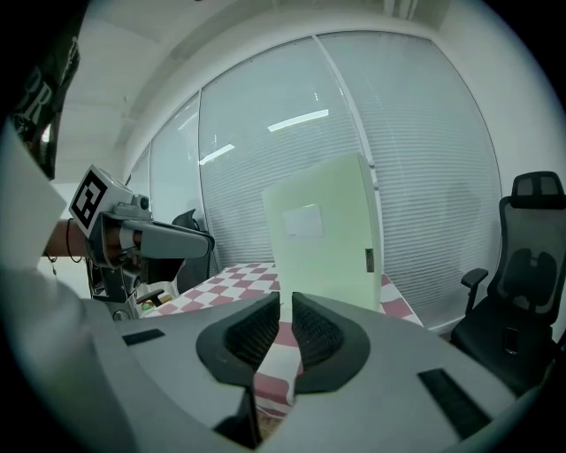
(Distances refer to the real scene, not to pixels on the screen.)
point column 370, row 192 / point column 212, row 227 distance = 99.9 centimeters.
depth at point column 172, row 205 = 106.9 centimeters.
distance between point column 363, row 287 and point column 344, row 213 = 13.0 centimeters.
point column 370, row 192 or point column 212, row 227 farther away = Point column 212, row 227.
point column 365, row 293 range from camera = 19.4 centimeters.
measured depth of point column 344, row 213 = 19.5 centimeters.
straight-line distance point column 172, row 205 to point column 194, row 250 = 138.3 centimeters.
